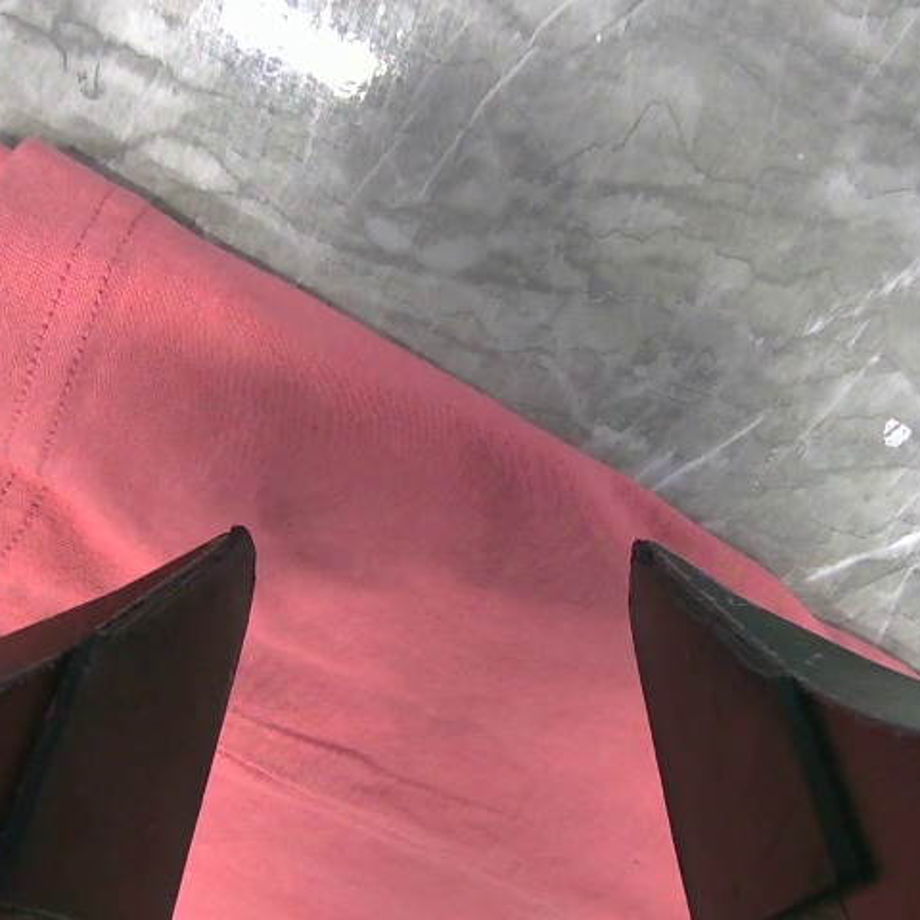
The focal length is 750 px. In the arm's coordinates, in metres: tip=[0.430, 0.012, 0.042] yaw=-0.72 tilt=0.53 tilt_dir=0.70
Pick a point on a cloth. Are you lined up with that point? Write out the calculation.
Cloth: pixel (102, 393)
Going straight down, the gripper lands at: (435, 518)
Error right in the picture ≈ -0.064 m
Error up in the picture ≈ 0.032 m
Picture right, in the arm's axes = (cos(yaw), sin(yaw)) = (cos(-0.72), sin(-0.72)) = (0.752, -0.659)
Picture up, in the arm's axes = (-sin(yaw), cos(yaw)) = (0.659, 0.752)
Move = error right · picture right + error up · picture up = -0.064 · (0.752, -0.659) + 0.032 · (0.659, 0.752) = (-0.027, 0.066) m
Goal = tip + move = (0.430, 0.012) + (-0.027, 0.066) = (0.403, 0.078) m
Distance to move = √((-0.027)² + 0.066²) = 0.071 m
Lined up (within 0.02 m)? 0.071 ≥ 0.02, so no
